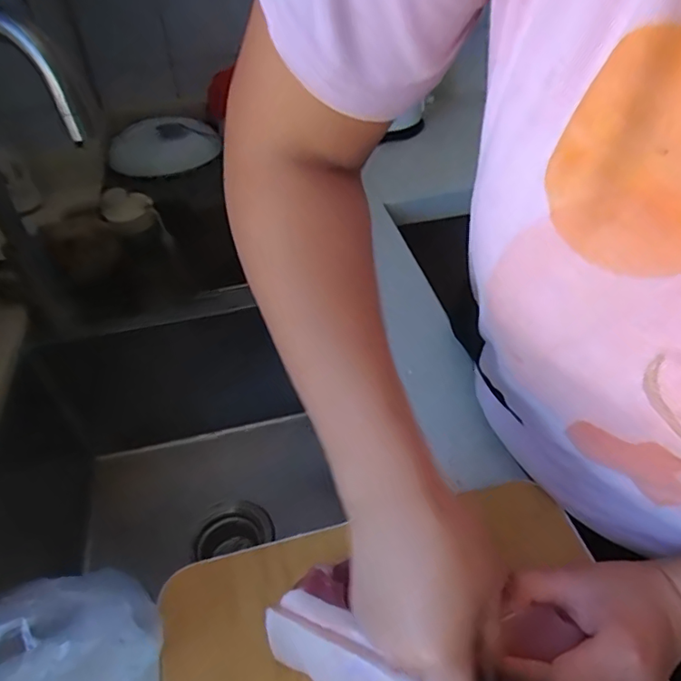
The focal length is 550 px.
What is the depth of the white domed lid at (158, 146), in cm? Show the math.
Edge pixels: (109, 148), (221, 148)
Actual size ≈ 17.9 cm
Apparent size = 221 - 109 = 112 px
Depth = focal length · actual size / apparent size = 550 · 17.9 / 112 = 87.9 cm
